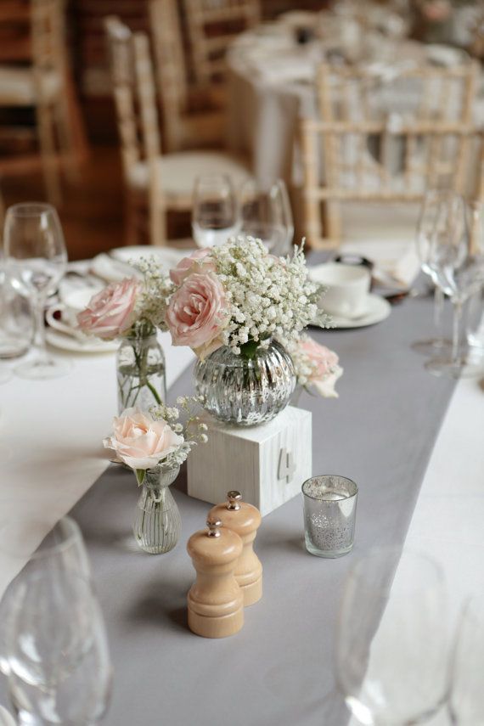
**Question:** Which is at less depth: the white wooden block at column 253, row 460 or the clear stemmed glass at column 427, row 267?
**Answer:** The white wooden block.

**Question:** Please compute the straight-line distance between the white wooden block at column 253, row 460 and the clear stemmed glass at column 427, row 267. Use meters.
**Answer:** 0.50 metres.

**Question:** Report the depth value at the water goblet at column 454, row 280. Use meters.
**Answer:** 1.78 metres.

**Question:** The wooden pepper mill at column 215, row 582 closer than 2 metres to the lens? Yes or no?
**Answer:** Yes.

